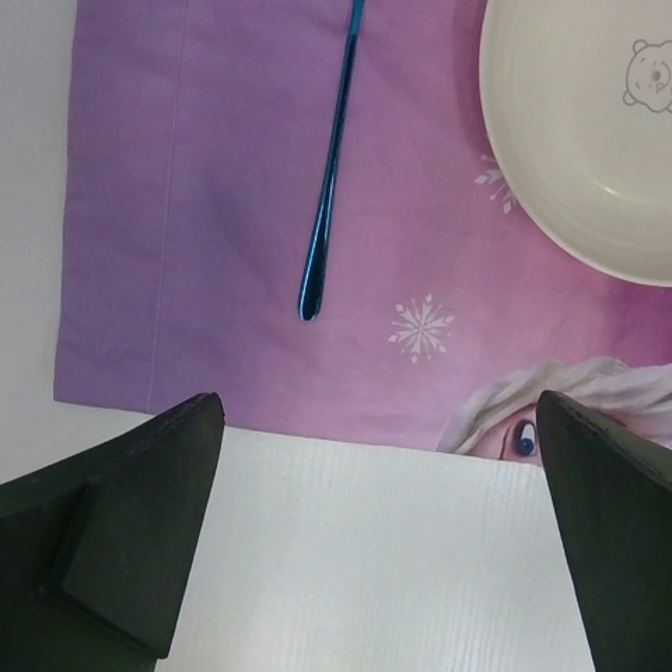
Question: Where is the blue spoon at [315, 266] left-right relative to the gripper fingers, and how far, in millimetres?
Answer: Close to 32 millimetres left.

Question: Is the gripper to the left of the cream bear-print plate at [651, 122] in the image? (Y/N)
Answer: Y

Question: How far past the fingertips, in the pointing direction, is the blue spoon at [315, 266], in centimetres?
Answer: About 12 centimetres along the axis.

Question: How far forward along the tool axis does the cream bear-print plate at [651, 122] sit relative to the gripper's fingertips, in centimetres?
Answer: 17 centimetres from the fingertips.

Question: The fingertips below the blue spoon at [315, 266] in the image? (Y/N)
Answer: Y.

